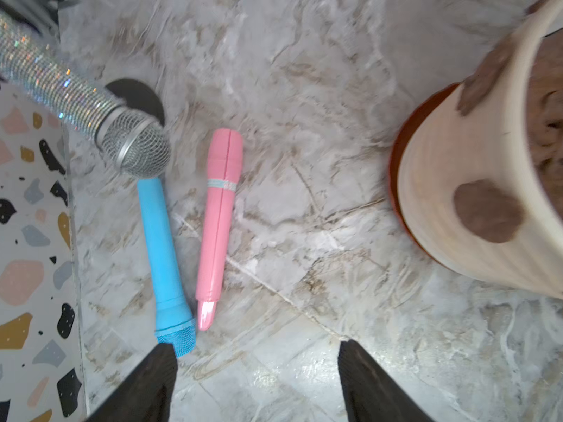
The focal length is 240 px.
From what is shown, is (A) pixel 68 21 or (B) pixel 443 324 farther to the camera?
(A) pixel 68 21

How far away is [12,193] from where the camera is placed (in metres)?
0.299

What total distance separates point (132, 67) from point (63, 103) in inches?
9.49

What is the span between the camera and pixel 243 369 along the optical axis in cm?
29.5

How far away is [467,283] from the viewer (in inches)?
11.86

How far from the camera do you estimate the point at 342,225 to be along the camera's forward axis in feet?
1.025

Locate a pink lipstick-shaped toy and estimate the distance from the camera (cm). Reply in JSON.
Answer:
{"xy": [217, 226], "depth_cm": 28.2}

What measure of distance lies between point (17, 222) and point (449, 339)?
58.5cm

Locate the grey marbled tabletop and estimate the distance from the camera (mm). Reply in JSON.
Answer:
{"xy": [290, 109], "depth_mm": 332}

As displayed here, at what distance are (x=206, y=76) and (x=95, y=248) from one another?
0.285 m

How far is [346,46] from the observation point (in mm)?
339

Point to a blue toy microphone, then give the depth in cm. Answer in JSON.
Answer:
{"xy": [165, 256], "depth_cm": 28.3}

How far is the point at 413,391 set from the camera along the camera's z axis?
289mm

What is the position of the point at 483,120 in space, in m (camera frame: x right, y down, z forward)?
(0.126, -0.053, 0.165)

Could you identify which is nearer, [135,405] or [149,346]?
[135,405]

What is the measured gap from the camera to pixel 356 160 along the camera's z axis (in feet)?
1.054

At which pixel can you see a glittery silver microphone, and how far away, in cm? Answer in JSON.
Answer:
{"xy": [71, 95], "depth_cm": 15.9}

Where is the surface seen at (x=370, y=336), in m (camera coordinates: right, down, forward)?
(0.108, 0.145, 0.297)

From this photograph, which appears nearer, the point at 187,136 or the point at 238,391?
the point at 238,391

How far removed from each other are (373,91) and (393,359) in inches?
12.48

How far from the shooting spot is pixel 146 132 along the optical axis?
17.5 cm
